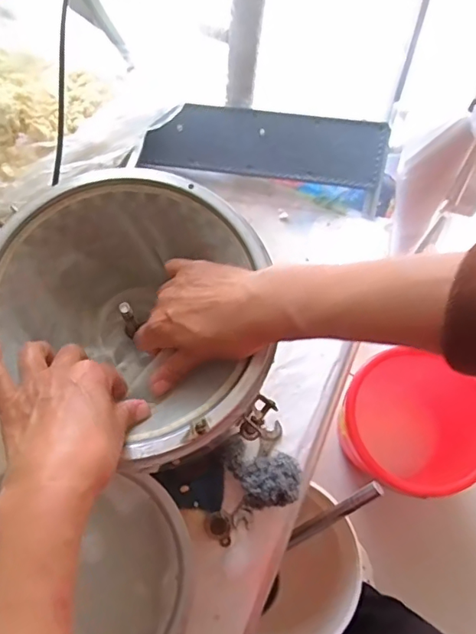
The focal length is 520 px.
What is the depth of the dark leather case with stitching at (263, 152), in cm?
88.3
